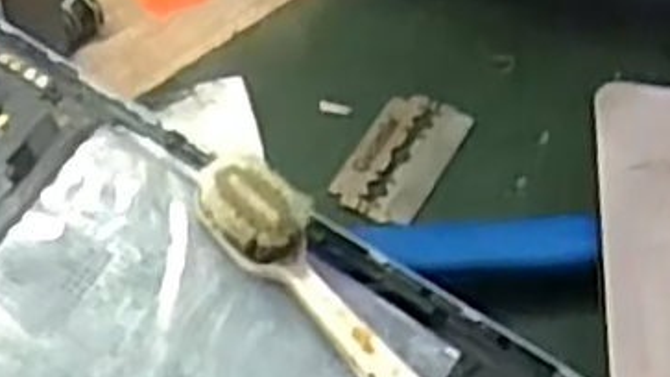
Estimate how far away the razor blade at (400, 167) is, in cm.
30.7
